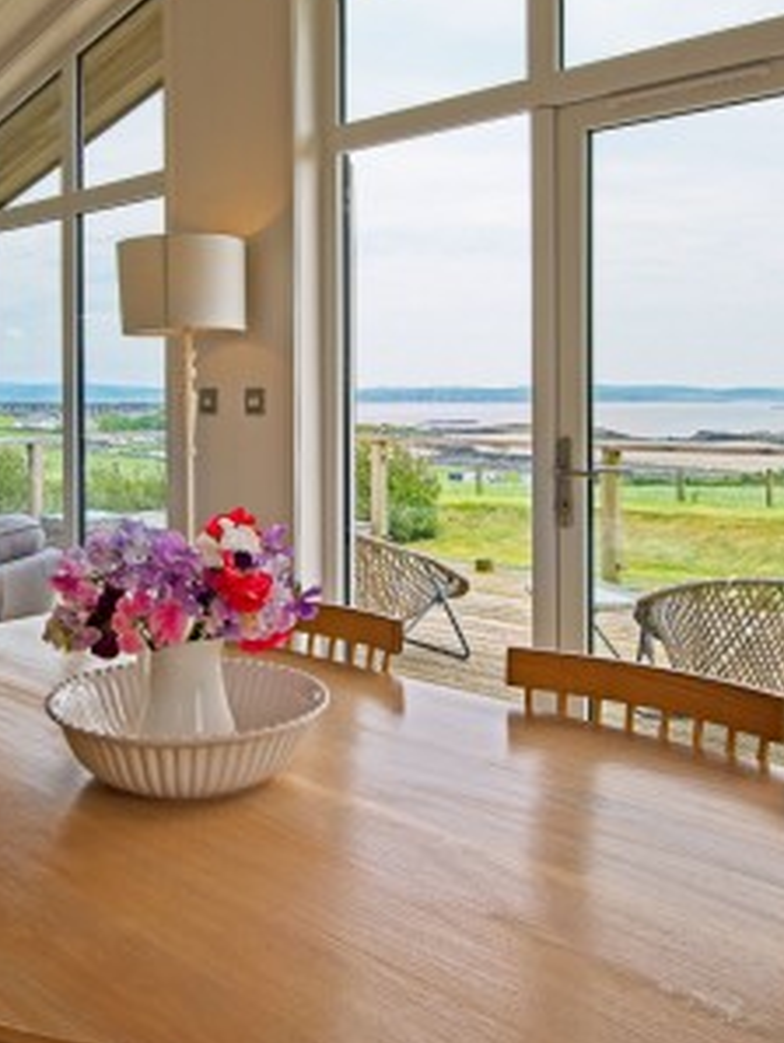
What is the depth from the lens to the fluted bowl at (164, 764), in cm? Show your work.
Edge pixels: (45, 714), (328, 697)
Actual span across the view: about 36.5 cm
Span in pixels = sqrt((328 - 45)^2 + (714 - 697)^2) = 284 px
Focal length: about 1070 px
Distance = focal length * actual span / span in pixels = 1070 * 36.5 / 284 = 137.5 cm
